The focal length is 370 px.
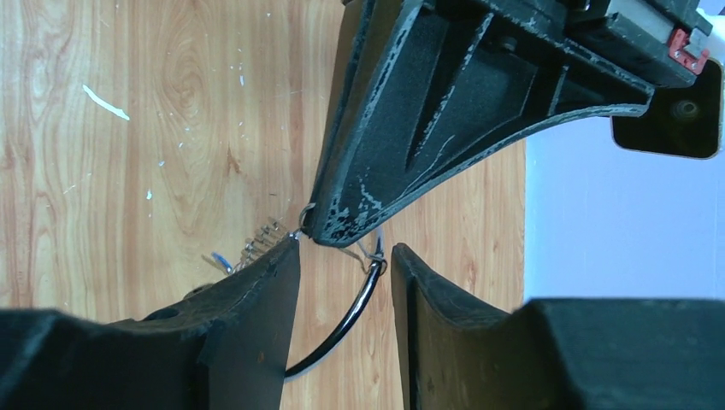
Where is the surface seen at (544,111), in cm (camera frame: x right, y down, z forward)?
(6.0, -3.0, 11.8)

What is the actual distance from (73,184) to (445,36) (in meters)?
0.271

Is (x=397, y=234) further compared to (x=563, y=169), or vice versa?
(x=563, y=169)

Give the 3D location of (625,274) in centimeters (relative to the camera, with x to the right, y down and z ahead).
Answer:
(39.3, 10.6, 53.6)

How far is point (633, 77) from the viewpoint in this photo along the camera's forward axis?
118 millimetres

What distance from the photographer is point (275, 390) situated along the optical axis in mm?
104

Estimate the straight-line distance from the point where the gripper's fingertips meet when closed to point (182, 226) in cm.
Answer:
20.1

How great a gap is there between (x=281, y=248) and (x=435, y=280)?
0.062 metres

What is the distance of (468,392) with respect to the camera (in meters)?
0.053

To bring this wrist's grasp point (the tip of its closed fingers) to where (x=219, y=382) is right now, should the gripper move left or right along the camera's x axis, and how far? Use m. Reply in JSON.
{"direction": "left", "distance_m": 0.018}

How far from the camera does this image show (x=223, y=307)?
0.083m

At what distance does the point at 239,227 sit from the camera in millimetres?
326

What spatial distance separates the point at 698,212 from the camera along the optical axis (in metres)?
0.472

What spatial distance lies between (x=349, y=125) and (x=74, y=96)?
252 millimetres

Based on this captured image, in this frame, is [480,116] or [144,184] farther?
[144,184]

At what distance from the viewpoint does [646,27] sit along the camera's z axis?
0.331 feet

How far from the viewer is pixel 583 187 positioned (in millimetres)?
578

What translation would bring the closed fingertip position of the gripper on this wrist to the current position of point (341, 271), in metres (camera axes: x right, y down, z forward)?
(-0.013, 0.055, 0.246)

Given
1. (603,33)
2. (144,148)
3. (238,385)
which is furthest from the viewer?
(144,148)

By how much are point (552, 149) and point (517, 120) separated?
0.568 meters

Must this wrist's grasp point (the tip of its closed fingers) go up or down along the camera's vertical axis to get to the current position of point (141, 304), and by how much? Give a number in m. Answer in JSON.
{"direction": "down", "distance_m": 0.060}

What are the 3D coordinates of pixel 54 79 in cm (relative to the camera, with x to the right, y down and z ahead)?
(-20.6, -8.3, 24.5)

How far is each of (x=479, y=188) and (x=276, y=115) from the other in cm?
33.2

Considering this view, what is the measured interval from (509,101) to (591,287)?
577 mm

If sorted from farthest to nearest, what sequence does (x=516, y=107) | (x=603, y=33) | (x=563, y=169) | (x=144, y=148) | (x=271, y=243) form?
(x=563, y=169)
(x=271, y=243)
(x=144, y=148)
(x=516, y=107)
(x=603, y=33)

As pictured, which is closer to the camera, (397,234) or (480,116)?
(480,116)

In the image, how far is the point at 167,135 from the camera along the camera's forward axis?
11.35 inches
